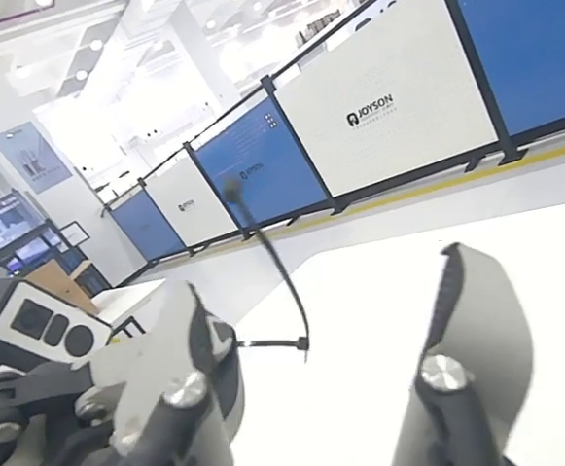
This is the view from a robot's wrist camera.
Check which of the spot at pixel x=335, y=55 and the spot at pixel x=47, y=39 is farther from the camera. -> It's the spot at pixel x=47, y=39.
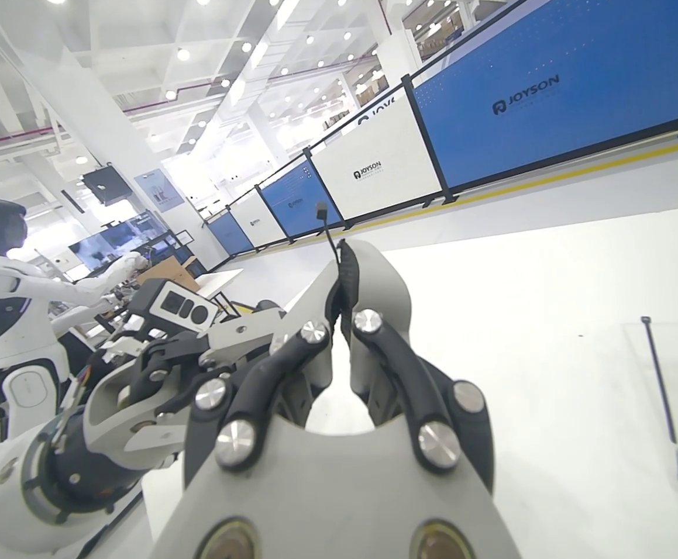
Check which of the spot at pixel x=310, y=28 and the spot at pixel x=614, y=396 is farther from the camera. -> It's the spot at pixel x=310, y=28.
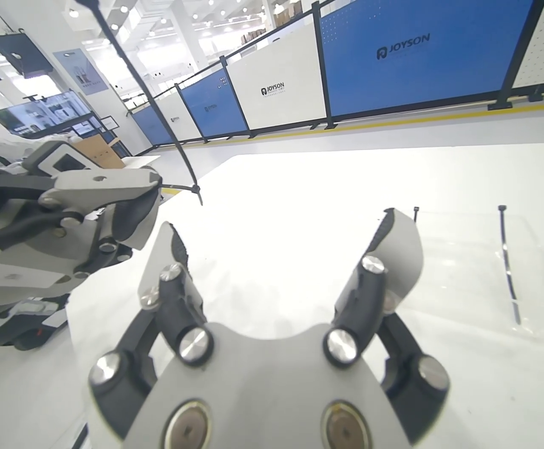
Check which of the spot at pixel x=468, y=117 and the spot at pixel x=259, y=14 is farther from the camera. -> It's the spot at pixel x=259, y=14.
